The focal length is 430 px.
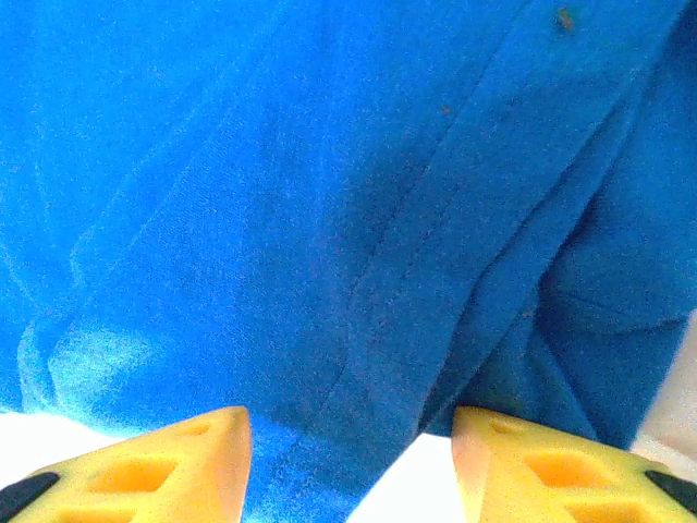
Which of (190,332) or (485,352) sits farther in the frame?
(190,332)

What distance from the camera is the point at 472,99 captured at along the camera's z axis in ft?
0.25

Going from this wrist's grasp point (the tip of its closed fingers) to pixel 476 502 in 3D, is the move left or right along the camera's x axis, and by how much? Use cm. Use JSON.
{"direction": "right", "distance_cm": 2.3}

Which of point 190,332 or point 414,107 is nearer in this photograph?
point 414,107

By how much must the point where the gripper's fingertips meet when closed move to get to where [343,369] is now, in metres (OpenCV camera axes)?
(-0.002, -0.011, 0.005)

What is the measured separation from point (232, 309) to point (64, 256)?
0.07m

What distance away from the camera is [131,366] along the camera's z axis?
122 millimetres

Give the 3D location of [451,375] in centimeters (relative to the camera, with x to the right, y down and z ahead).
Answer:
(2.1, 2.2, 8.6)

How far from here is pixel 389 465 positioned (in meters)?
0.10

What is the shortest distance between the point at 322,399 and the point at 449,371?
3.2 cm

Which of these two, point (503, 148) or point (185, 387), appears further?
point (185, 387)

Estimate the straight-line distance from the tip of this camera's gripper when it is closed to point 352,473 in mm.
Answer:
16

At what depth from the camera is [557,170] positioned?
7.4 cm

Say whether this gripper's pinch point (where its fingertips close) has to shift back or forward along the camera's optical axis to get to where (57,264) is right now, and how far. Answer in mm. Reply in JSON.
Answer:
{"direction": "forward", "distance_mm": 47}

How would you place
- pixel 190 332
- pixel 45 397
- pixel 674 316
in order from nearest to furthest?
pixel 674 316
pixel 190 332
pixel 45 397

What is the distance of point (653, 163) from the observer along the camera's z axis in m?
0.07

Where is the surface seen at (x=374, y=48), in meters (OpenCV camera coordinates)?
(0.005, -0.041, 0.081)

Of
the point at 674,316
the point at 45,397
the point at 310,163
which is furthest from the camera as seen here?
the point at 45,397

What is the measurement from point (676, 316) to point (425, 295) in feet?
0.14

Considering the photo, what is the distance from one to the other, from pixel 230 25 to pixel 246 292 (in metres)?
0.06

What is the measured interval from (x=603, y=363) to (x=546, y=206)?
31 millimetres

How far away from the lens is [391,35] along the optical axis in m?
0.08

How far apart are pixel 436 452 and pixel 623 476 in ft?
0.14

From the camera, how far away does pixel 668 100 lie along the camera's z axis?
67mm

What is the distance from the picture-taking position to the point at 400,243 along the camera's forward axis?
85mm

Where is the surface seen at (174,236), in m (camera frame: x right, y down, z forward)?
(-0.045, -0.007, 0.110)

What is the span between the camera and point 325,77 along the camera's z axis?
3.47 inches
